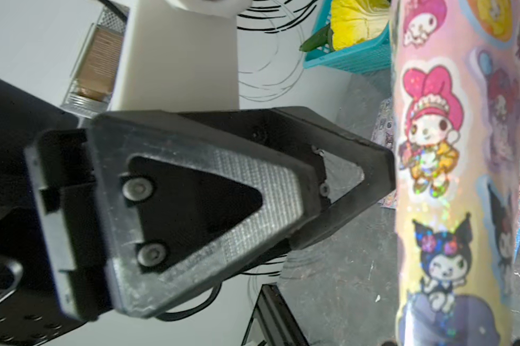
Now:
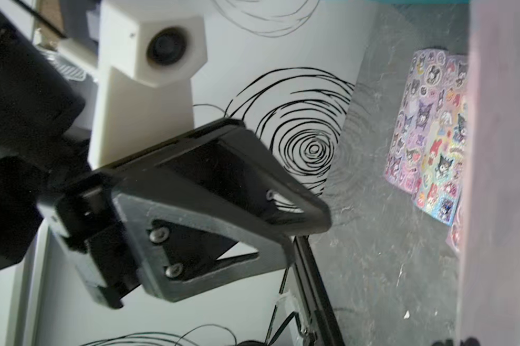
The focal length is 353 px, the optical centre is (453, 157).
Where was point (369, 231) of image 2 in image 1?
[342, 248]
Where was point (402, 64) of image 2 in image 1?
[371, 113]
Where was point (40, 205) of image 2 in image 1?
moved
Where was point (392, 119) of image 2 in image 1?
hidden
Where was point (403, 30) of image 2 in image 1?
[372, 89]
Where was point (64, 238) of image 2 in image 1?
moved
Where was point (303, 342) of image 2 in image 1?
out of view
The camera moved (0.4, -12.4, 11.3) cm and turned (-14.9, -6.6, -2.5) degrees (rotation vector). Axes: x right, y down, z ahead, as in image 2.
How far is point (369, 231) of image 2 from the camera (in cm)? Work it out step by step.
Match in image 1: (342, 248)
Lens distortion: small, but non-square pixels can throw off triangulation
Depth by eye ~ 51.0 cm
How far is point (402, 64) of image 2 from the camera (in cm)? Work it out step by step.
Match in image 1: (371, 113)
Lens distortion: small, but non-square pixels can throw off triangulation
Depth by eye ~ 51.6 cm
